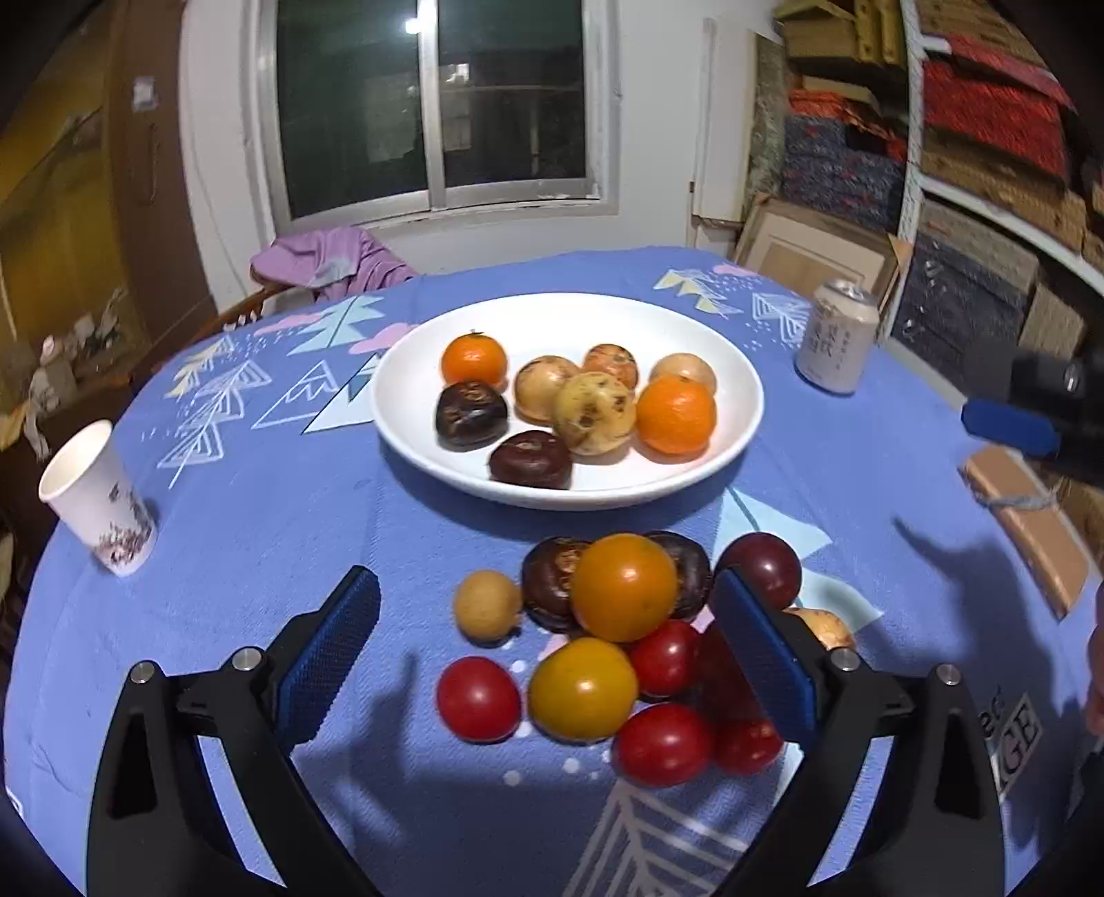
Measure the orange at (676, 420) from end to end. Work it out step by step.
Real span: about 4.2 cm
Edges: (676, 375), (676, 454)
Apparent span = 454 - 375 = 79 px
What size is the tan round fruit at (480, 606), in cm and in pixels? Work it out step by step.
Real span: about 2.7 cm
Edges: (452, 606), (521, 606)
Apparent span = 521 - 452 = 69 px
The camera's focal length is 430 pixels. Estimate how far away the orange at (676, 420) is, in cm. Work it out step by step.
Depth = focal length * real span / apparent span = 430 * 4.2 / 79 = 22.9 cm
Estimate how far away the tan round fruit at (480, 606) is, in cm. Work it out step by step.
Depth = focal length * real span / apparent span = 430 * 2.7 / 69 = 16.8 cm
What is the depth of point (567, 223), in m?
1.247
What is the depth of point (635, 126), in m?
1.064
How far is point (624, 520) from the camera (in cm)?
21.3
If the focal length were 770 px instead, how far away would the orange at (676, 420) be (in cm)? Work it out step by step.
Depth = focal length * real span / apparent span = 770 * 4.2 / 79 = 40.9 cm
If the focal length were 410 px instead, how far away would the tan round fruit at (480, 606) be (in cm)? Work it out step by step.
Depth = focal length * real span / apparent span = 410 * 2.7 / 69 = 16.0 cm
